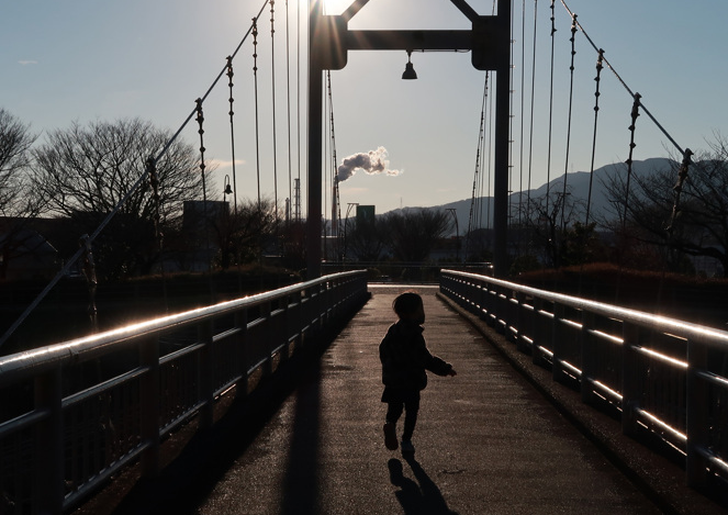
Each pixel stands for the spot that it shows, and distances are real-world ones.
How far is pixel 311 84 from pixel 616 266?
50.7 feet

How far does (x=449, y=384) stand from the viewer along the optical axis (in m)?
11.7

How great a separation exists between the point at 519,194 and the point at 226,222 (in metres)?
25.4

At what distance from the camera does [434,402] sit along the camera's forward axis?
10.3m

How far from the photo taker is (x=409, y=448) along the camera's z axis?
24.4 ft

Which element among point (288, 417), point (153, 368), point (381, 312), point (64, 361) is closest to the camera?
point (64, 361)

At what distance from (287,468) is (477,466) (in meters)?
1.19

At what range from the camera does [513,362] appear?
13.3 metres

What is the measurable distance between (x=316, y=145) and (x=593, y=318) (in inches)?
577

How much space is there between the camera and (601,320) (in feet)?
31.7

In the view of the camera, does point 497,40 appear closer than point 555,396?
No

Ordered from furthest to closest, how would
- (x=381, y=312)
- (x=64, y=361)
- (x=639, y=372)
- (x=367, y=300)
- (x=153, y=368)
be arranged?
(x=367, y=300) → (x=381, y=312) → (x=639, y=372) → (x=153, y=368) → (x=64, y=361)

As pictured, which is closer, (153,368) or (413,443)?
(153,368)

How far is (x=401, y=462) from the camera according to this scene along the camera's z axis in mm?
7188

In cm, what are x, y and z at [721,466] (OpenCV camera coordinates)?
(173, 101, 541)

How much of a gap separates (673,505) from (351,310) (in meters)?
22.5

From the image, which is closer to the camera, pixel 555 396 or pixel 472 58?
pixel 555 396

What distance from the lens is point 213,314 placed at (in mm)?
7865

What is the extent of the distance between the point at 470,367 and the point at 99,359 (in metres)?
8.36

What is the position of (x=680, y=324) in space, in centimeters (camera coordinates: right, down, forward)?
(172, 36, 608)

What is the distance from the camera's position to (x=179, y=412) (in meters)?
7.10

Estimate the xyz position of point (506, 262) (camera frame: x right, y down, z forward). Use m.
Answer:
(2.99, 0.12, 23.53)

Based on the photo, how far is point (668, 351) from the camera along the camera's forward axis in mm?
7414
